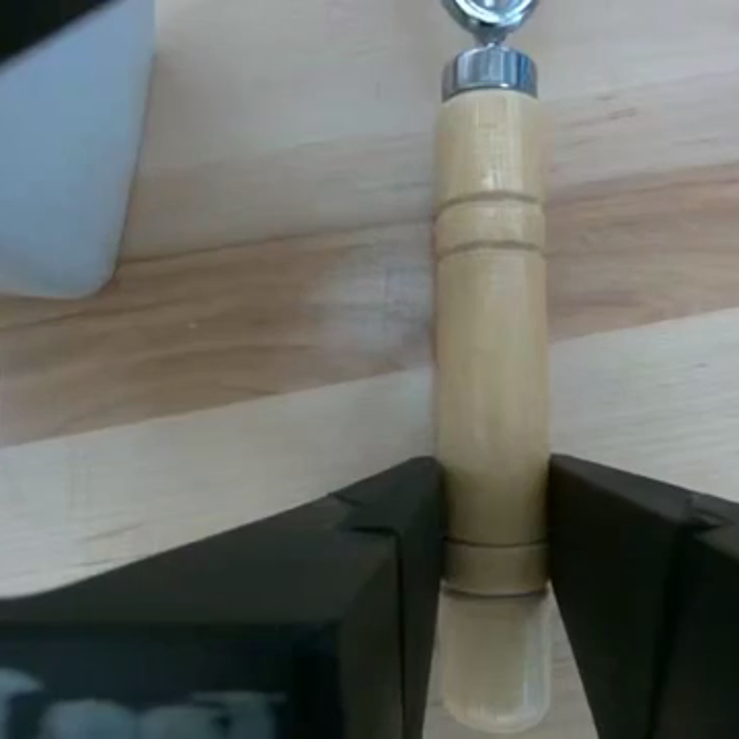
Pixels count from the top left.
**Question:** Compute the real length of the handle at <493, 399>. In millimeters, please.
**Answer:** My estimate is 71 millimeters.

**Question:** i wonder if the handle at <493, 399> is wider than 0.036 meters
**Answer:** no

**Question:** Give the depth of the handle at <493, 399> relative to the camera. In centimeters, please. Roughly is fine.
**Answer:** 9 centimeters or so.

